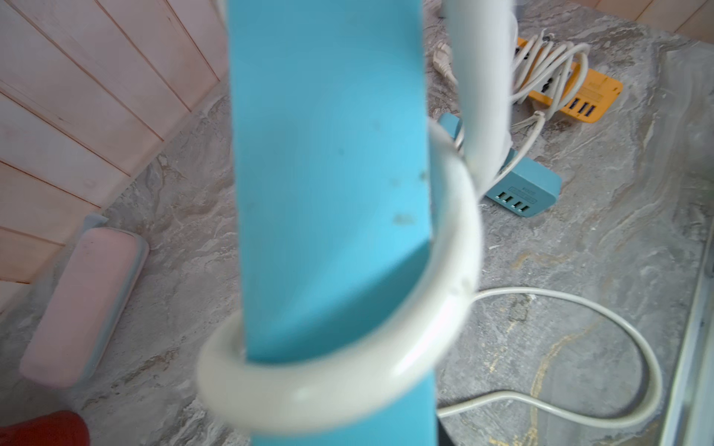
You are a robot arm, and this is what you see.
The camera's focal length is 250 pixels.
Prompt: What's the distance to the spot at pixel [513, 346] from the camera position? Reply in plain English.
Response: The spot at pixel [513, 346] is at a depth of 0.276 metres.

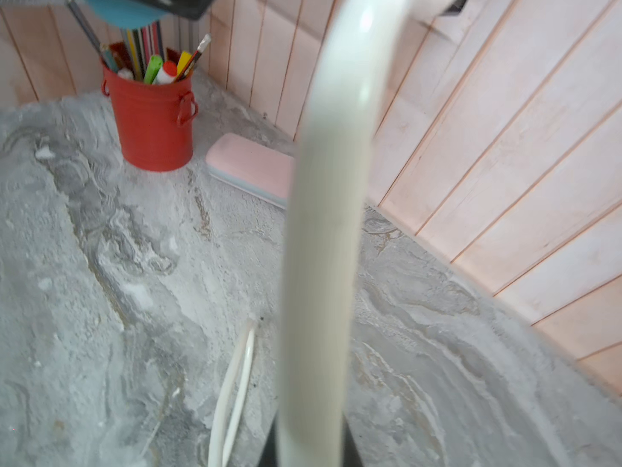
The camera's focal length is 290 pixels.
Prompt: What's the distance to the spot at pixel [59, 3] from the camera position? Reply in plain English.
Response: The spot at pixel [59, 3] is at a depth of 0.325 metres.

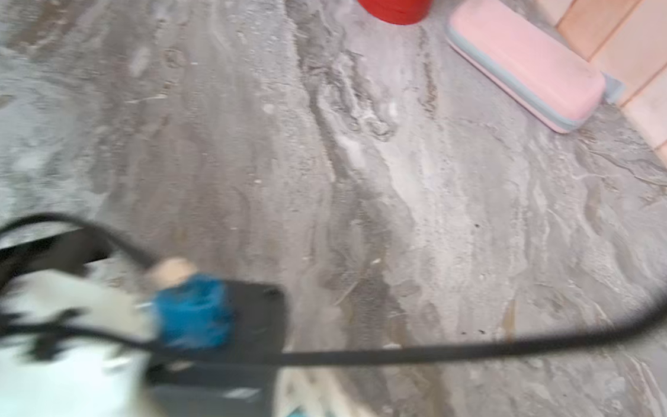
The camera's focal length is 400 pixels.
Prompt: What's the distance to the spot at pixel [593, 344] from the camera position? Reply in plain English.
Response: The spot at pixel [593, 344] is at a depth of 0.290 metres.

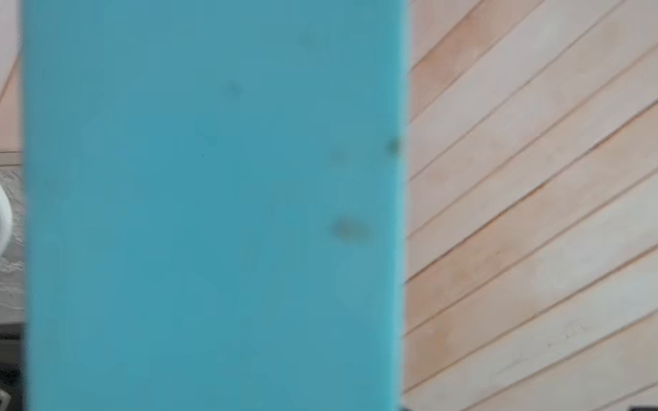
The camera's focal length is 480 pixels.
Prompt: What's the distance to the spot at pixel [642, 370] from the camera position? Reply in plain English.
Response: The spot at pixel [642, 370] is at a depth of 0.768 metres.

